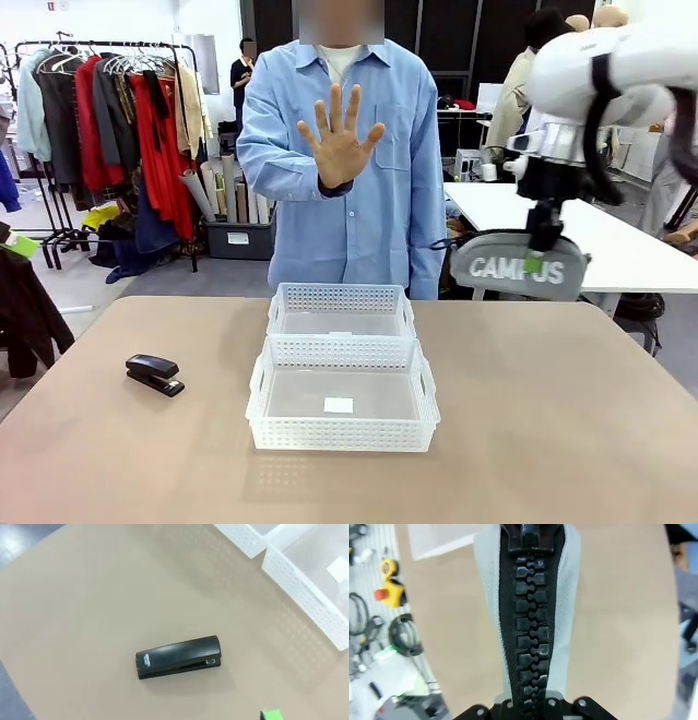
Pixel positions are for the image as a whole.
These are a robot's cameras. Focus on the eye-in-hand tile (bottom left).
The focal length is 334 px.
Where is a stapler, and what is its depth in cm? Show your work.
Position in the image: (178, 657)
Edge pixels: (136, 664), (220, 650)
Size in pixels = √((220 - 136)² + (664 - 650)²) = 85 px
Real size ≈ 11.2 cm
Depth = focal length · real size / size in pixels = 334 · 11.2 / 85 = 44.0 cm
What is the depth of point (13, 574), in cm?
54.1
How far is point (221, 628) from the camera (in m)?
0.495
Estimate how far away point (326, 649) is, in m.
0.478
